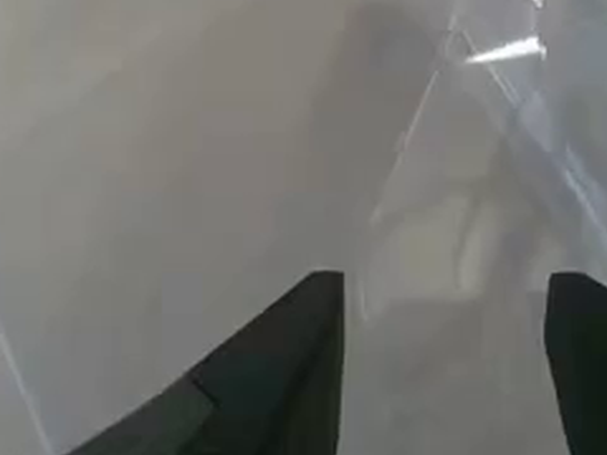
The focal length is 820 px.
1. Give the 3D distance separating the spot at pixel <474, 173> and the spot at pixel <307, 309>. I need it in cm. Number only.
10.6
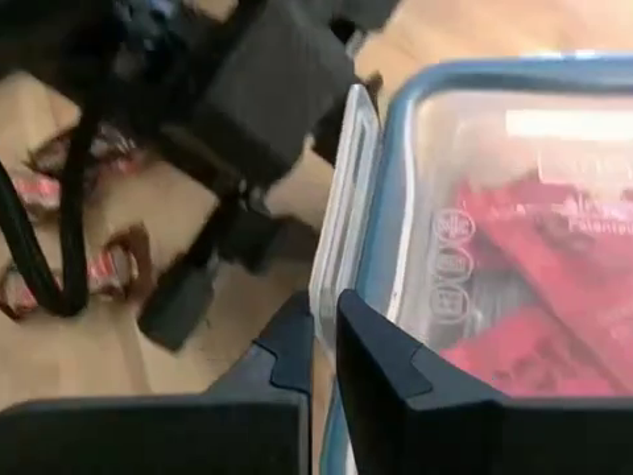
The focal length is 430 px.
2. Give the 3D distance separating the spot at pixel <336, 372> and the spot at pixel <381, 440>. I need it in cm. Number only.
2.6
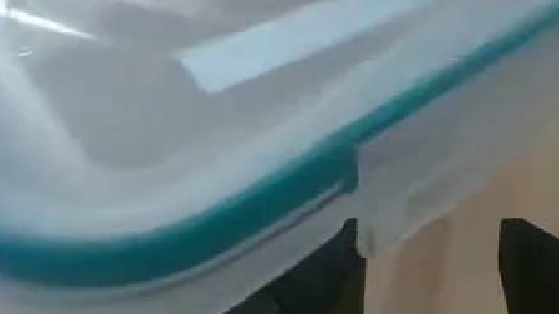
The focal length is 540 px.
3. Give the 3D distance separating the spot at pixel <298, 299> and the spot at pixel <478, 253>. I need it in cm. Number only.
9.5
